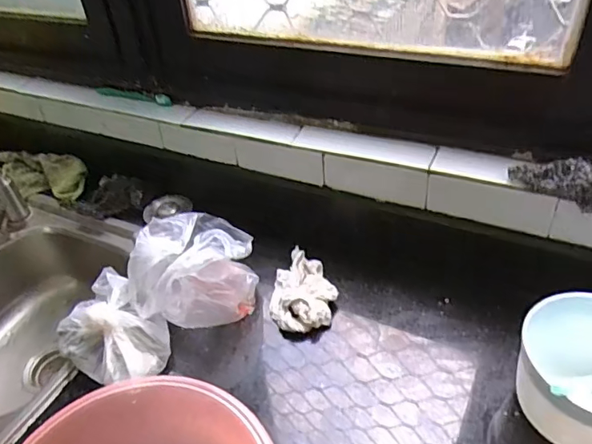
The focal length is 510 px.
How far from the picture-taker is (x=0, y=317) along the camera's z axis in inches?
36.85

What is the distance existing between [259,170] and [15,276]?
0.517 metres

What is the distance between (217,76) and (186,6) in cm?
11.5

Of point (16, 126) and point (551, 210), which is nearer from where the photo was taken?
point (551, 210)

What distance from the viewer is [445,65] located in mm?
664

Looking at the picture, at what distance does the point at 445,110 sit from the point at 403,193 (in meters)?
0.125

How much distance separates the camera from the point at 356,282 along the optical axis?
2.415 feet

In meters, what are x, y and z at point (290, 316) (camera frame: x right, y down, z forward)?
(-0.008, 0.126, 0.682)

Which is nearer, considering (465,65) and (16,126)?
(465,65)

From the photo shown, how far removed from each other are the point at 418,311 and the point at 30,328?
724mm

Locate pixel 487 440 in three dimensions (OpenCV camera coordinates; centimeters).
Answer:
(20.4, 23.3, 55.4)

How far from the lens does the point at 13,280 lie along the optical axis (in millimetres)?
936

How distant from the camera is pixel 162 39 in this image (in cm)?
83.0

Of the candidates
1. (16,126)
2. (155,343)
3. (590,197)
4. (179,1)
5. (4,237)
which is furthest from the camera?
(16,126)

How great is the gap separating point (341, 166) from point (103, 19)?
51.2cm

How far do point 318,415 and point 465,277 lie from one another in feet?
0.891

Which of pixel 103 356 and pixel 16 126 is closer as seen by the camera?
pixel 103 356

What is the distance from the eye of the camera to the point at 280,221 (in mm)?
836

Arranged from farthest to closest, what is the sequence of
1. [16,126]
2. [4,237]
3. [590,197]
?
[16,126], [4,237], [590,197]

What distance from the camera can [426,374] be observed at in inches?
24.42

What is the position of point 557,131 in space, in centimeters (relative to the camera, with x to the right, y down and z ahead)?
(32.9, -11.3, 65.6)

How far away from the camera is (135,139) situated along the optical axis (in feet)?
2.987

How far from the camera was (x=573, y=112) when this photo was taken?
2.096 ft
